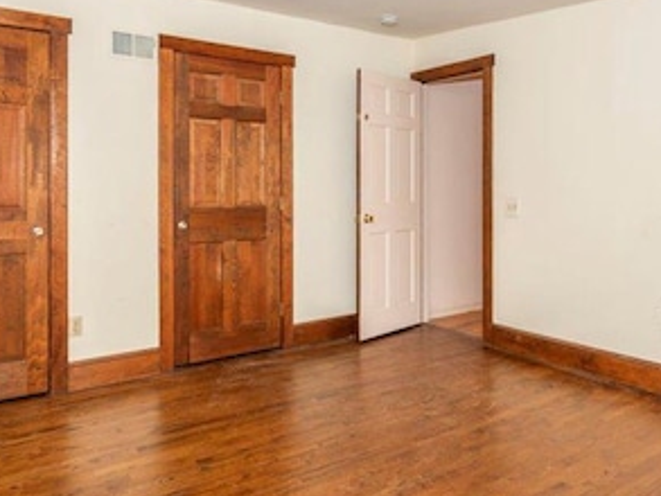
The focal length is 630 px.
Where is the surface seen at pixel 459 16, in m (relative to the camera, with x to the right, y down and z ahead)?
(0.98, -1.75, 4.54)

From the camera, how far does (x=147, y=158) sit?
4.20 m

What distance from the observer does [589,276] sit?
417 cm

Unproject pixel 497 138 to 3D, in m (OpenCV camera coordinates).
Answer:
(1.32, -0.86, 4.76)

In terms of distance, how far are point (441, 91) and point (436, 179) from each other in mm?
811

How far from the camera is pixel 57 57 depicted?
3.83 m

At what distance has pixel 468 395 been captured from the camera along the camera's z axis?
3.80m

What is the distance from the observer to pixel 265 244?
4723 millimetres

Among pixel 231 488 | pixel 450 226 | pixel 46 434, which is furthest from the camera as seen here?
pixel 450 226

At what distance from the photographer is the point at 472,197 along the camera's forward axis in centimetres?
608

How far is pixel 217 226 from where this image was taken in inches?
177

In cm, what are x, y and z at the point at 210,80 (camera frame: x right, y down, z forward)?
(-80, -117, 437)

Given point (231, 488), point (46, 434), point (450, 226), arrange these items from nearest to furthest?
1. point (231, 488)
2. point (46, 434)
3. point (450, 226)

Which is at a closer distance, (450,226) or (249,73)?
(249,73)

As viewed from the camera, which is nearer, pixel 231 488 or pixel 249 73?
pixel 231 488

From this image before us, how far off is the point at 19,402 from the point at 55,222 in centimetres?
104

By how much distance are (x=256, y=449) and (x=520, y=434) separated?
1.32 meters

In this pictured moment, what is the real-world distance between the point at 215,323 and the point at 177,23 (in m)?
2.06

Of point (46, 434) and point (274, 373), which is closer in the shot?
point (46, 434)

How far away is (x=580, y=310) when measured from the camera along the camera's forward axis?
4.23 metres

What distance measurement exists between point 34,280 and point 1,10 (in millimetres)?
1536

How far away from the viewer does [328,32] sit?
16.1 feet

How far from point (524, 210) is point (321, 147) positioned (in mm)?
1649
